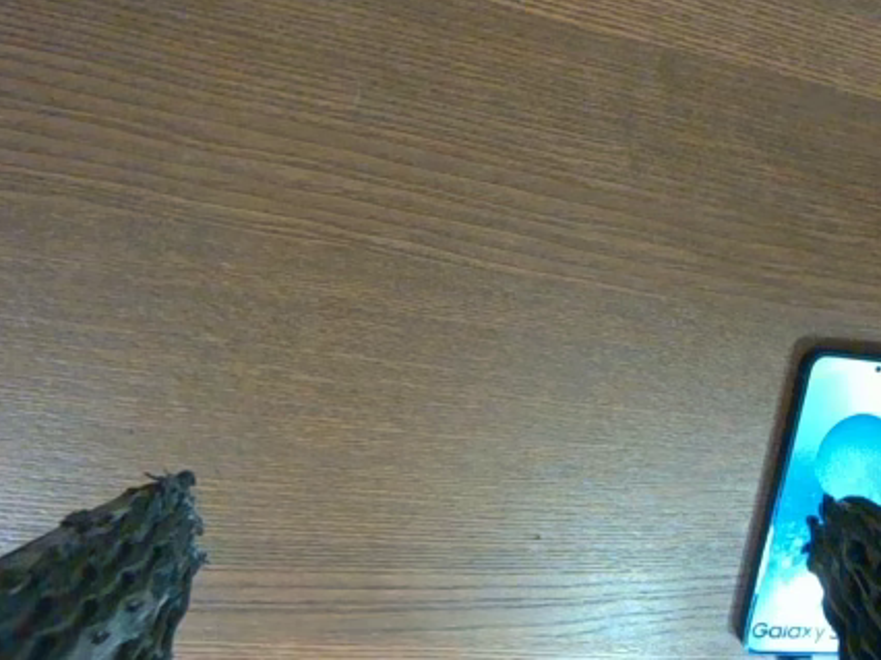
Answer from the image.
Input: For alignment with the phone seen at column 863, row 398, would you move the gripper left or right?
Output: right
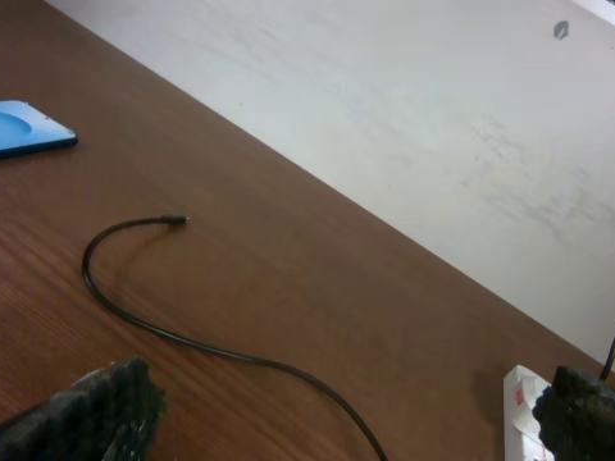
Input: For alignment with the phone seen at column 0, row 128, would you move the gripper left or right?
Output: left
